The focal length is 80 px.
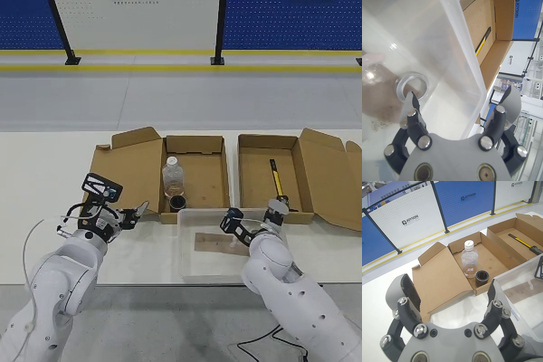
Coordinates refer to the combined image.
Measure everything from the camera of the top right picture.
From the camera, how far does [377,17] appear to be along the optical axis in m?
0.074

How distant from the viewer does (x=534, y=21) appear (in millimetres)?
1336

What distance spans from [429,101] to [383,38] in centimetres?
12.4

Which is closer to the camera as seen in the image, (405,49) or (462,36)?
(462,36)

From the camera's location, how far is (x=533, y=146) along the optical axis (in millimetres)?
3594

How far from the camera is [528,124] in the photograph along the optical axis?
3988 mm

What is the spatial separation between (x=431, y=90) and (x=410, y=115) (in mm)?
90

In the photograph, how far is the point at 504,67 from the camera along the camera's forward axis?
275.6 cm

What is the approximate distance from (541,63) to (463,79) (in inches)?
209.34

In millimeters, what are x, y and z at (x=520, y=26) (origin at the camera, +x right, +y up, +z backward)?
(1495, 1405, -1568)

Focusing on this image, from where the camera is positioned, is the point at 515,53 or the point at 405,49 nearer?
the point at 405,49

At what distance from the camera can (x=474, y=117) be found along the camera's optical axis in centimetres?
12.6

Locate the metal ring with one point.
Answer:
(412, 75)

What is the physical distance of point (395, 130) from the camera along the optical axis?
13.7 cm

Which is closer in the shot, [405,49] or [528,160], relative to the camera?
[405,49]

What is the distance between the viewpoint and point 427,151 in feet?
0.183

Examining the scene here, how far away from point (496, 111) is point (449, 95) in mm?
154

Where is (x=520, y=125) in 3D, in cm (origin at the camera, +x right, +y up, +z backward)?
(369.0, -191.1, -419.1)

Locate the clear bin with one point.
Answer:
[453, 51]
